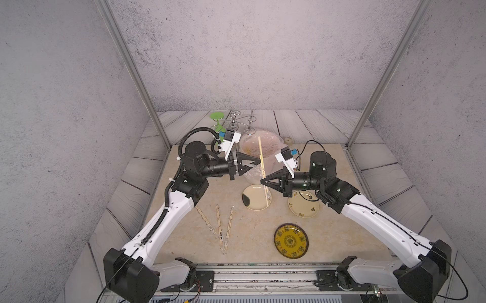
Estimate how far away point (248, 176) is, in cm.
84.9
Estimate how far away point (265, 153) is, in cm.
96.6
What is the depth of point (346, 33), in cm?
80.1
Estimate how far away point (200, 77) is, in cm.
93.9
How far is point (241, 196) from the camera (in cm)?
98.0
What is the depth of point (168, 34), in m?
0.800
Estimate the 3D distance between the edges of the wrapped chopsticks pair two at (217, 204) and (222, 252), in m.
0.222
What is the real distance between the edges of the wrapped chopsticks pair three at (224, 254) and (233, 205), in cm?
22.2
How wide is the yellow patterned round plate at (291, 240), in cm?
14.8
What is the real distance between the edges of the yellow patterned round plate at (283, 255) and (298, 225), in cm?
15.4
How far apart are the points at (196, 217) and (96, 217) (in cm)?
38.3
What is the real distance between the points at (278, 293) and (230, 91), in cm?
93.1
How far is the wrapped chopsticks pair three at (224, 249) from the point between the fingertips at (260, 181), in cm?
39.3
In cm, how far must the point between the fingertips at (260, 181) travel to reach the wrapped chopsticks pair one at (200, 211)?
45.0
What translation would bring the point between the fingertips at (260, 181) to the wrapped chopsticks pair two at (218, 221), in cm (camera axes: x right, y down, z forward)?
-18.1, 22.1, 27.3
